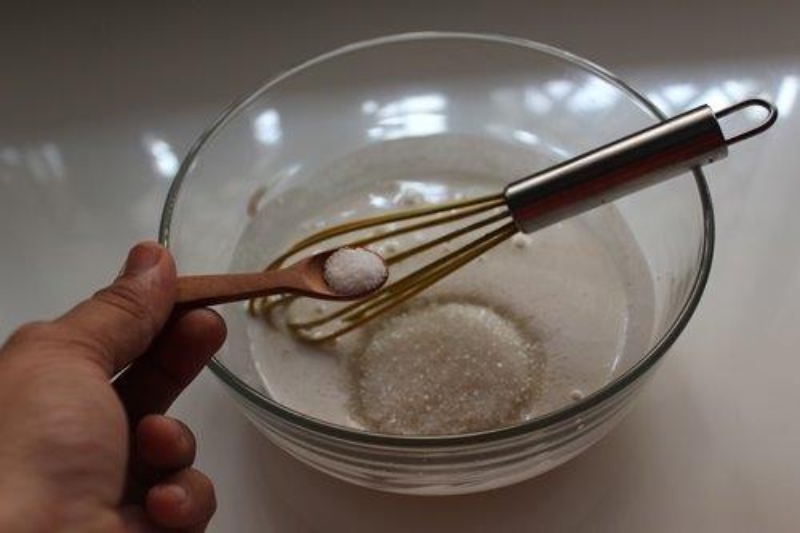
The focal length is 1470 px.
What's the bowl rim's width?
18.5 centimetres
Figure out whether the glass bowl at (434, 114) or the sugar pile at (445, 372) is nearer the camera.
The sugar pile
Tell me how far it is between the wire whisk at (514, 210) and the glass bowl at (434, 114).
15.4 centimetres
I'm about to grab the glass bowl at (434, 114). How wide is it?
20.2 centimetres
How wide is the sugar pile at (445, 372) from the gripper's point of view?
7.0 centimetres
